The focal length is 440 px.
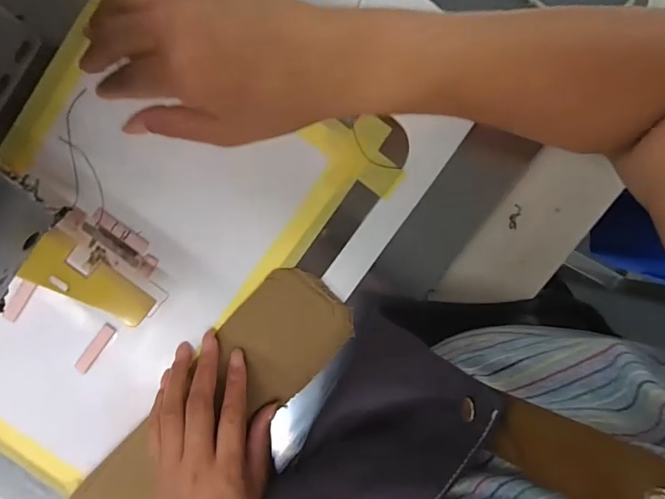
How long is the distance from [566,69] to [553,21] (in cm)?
2.7

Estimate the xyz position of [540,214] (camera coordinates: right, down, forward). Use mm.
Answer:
(153, -25, 347)

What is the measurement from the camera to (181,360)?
0.32 metres

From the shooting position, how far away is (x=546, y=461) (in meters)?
0.19

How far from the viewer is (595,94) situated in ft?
0.88

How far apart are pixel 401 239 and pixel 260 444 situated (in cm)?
22.6

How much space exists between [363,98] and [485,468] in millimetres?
202

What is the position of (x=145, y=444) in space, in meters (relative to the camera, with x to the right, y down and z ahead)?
(-0.136, 0.141, 0.298)

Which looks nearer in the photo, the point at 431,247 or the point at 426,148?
the point at 426,148

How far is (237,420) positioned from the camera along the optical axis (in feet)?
0.96

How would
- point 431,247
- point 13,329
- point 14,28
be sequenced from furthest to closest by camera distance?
1. point 431,247
2. point 13,329
3. point 14,28

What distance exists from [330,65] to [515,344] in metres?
0.18

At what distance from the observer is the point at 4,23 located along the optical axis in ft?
0.93

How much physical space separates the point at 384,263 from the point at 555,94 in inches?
8.22

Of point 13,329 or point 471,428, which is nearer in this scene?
point 471,428

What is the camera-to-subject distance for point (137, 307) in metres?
0.29

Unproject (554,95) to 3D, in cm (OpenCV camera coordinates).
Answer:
(12.5, -8.7, 26.9)

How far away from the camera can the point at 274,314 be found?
0.32m

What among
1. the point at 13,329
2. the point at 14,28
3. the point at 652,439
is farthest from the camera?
the point at 13,329

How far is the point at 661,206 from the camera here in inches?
10.78

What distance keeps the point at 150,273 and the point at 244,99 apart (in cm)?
16.4

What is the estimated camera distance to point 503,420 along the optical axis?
210 millimetres

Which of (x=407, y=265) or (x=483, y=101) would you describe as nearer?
(x=483, y=101)
